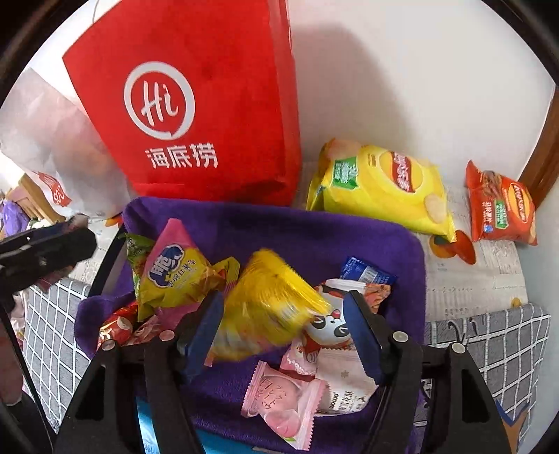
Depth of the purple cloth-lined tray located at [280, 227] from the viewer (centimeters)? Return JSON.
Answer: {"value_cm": 21.8}
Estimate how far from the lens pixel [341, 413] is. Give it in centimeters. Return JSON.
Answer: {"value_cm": 11.5}
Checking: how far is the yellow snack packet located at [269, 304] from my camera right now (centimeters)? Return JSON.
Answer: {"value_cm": 12.9}
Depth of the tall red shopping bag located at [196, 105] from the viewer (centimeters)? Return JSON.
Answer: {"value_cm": 14.0}
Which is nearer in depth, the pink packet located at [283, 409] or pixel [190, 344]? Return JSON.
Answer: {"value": "pixel [190, 344]"}
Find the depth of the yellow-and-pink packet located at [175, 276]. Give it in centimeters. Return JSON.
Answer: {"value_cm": 14.7}
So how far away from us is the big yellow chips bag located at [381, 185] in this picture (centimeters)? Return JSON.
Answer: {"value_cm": 21.2}
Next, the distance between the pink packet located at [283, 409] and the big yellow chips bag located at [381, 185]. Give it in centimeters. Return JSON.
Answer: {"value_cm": 22.5}
